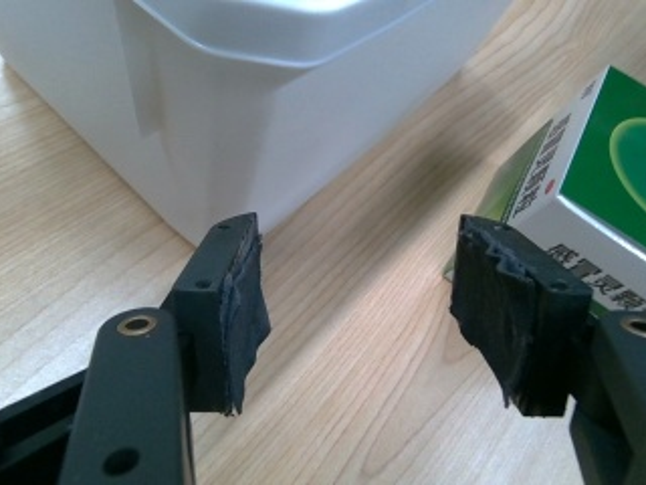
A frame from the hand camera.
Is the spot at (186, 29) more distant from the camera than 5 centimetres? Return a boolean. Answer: true
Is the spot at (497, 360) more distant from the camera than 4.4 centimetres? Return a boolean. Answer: true
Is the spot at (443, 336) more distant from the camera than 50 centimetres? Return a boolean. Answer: false
